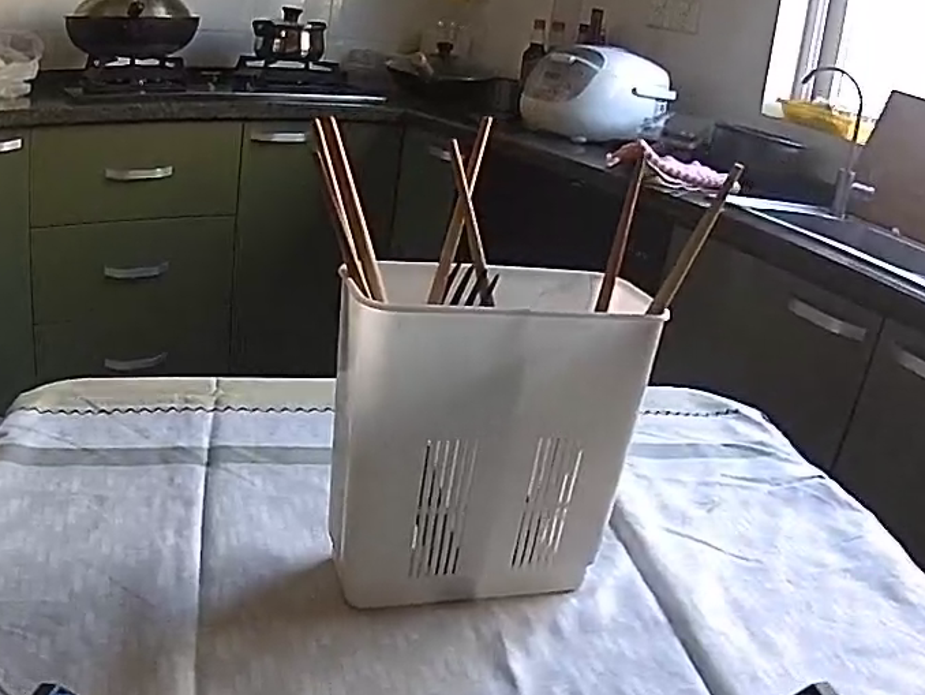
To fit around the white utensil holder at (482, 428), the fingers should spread 14 centimetres.
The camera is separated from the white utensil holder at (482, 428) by 37 centimetres.
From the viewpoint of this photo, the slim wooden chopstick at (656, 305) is 37 centimetres away.
